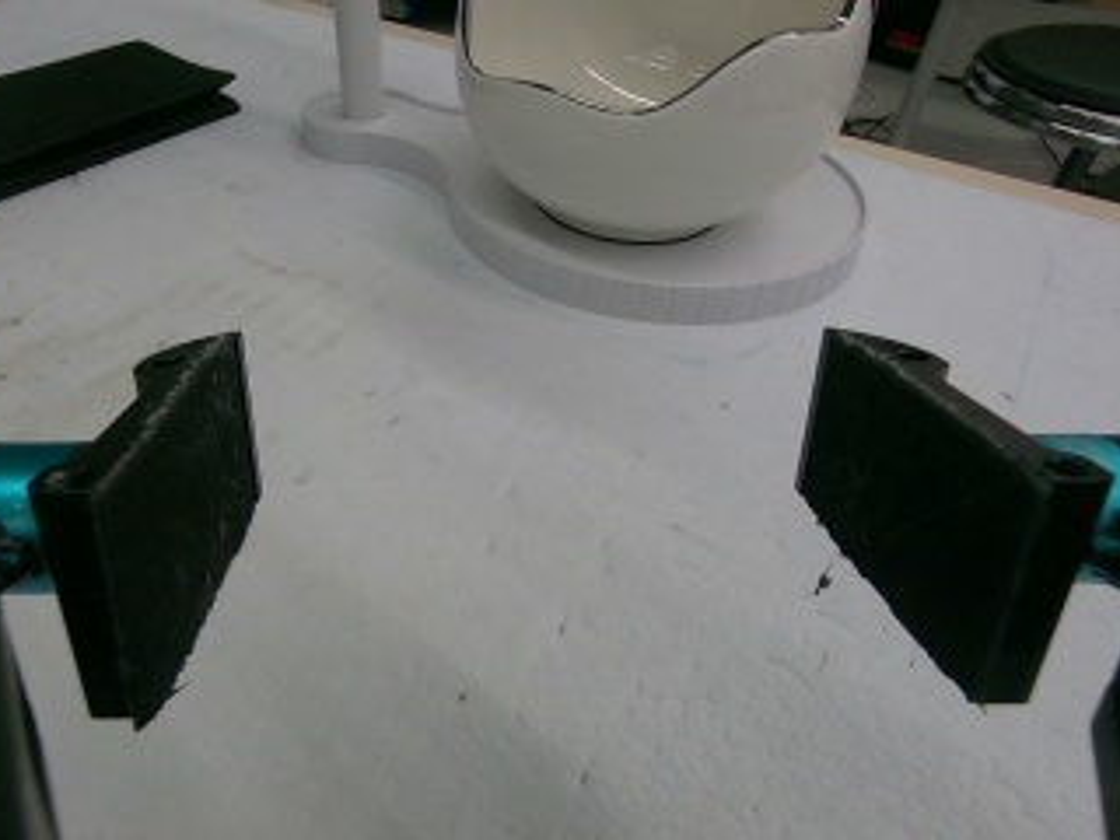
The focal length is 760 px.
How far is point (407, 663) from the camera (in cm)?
16.4
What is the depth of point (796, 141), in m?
0.227
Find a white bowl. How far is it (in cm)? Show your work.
Position in the image: (701, 127)
Opposite edges: (470, 120), (841, 120)
Size in pixels = 841 - 470 = 371 px
Physical size ≈ 11.6 cm
Depth = focal length × physical size / size in pixels = 760 × 11.6 / 371 = 23.8 cm
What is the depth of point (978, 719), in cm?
15.4
